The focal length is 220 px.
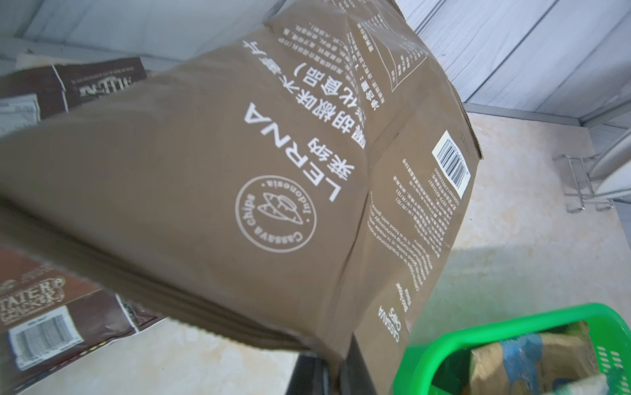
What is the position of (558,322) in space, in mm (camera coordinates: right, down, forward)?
(288, 130, 267)

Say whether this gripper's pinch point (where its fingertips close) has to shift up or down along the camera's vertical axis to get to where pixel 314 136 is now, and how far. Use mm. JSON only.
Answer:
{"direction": "up", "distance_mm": 80}

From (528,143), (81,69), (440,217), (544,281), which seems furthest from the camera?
(528,143)

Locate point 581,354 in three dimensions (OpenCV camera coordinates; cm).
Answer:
(30.7, 16.2, 25.8)

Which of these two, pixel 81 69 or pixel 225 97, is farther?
pixel 81 69

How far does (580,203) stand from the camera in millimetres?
486

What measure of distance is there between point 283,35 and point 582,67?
2.052 ft

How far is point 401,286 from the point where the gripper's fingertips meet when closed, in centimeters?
4.9

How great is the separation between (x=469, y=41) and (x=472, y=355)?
1.251 feet

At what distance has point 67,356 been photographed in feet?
0.623

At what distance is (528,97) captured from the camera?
0.463 m

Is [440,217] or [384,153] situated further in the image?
[440,217]

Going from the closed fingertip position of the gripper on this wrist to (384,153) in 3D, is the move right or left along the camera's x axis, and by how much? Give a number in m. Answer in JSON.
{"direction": "right", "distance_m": 0.039}

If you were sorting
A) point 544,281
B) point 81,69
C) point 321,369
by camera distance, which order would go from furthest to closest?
point 544,281
point 81,69
point 321,369

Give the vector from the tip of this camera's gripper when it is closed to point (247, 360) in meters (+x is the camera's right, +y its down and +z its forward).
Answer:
(-0.084, 0.109, 0.149)

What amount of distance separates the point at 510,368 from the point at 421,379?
0.103 meters

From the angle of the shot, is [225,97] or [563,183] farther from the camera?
[563,183]

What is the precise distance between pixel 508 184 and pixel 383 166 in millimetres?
443

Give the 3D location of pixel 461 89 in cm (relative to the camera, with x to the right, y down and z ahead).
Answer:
(25.6, -20.3, 40.6)

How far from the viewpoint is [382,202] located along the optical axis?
0.122 metres

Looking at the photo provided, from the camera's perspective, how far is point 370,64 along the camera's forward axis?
0.460 ft

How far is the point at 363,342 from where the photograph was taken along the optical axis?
0.098 metres

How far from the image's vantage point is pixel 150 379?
0.217 m

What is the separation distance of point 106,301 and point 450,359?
340mm

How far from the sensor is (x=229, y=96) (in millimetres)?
90

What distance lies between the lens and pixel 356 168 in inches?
4.29

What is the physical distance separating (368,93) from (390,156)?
3.9 cm
